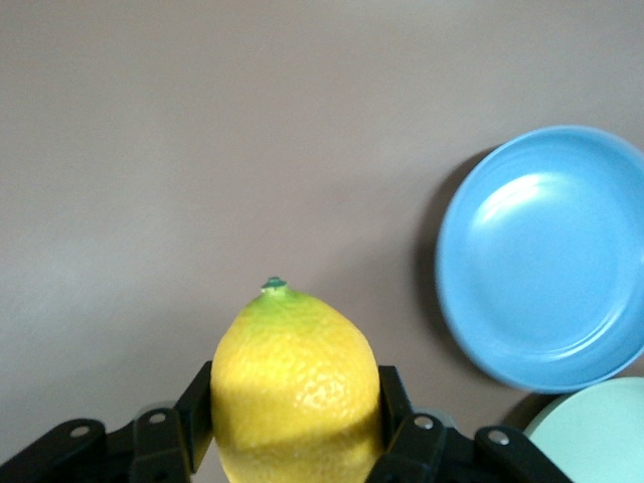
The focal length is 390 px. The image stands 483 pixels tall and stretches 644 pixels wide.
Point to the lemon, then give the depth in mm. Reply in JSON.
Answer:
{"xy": [292, 361], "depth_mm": 122}

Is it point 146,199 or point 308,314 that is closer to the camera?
point 308,314

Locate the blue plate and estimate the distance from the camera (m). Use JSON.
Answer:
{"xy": [548, 258], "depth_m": 0.297}

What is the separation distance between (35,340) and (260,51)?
24.9 centimetres

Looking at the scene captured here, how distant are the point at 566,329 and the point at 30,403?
0.390 m

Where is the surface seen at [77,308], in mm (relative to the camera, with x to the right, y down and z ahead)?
(-168, 42, 263)

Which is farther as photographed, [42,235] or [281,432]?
[42,235]

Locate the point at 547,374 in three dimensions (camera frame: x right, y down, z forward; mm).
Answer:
(167, 97, 290)

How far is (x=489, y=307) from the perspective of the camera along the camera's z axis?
28.9cm

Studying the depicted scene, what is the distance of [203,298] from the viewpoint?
0.273 metres

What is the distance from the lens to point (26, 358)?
0.260 meters

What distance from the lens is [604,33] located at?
303 millimetres

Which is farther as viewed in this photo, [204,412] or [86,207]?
[86,207]

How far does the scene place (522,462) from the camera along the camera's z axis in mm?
95

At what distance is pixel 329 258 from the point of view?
0.928 feet

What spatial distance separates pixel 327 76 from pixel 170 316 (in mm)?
202

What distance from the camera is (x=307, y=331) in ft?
0.422

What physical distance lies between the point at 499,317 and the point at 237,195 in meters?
0.212

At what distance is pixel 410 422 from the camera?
0.111 meters
